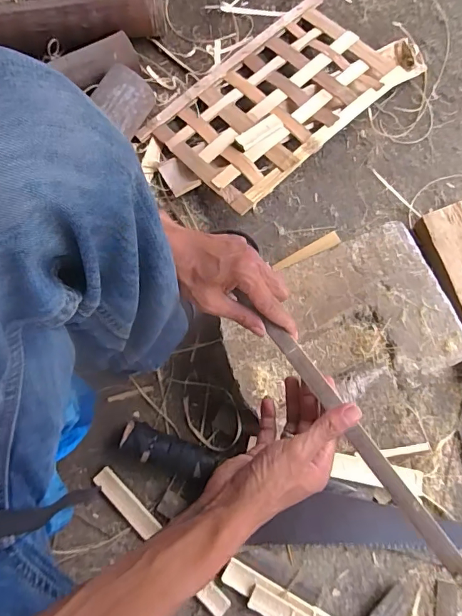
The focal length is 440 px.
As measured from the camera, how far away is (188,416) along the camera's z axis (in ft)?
2.055

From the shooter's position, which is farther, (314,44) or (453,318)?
(314,44)

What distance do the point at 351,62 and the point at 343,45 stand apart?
31mm

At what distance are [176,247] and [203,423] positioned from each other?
0.991ft

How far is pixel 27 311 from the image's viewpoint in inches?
8.52

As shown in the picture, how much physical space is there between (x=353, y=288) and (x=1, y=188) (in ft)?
1.526

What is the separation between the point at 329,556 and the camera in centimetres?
60.2

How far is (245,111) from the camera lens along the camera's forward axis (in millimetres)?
689

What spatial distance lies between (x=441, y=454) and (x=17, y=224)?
62.2cm

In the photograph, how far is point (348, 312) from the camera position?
558mm

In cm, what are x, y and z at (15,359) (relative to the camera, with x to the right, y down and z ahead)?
(-11.7, 2.7, 24.8)

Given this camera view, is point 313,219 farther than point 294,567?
Yes

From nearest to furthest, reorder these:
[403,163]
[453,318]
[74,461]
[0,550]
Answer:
[0,550] → [453,318] → [74,461] → [403,163]

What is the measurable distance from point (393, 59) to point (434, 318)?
0.428 meters

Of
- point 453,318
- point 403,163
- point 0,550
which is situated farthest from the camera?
point 403,163

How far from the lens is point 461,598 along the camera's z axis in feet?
1.921

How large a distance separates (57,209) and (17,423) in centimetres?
17.3

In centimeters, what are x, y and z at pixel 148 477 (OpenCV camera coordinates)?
(-11.1, 22.5, 61.8)

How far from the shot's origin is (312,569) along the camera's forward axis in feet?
1.950

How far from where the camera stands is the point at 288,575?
58.3cm

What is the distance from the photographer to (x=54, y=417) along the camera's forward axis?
32.3 centimetres

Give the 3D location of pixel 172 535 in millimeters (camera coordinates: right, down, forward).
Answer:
(-44, 172, 356)

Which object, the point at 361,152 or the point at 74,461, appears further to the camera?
the point at 361,152
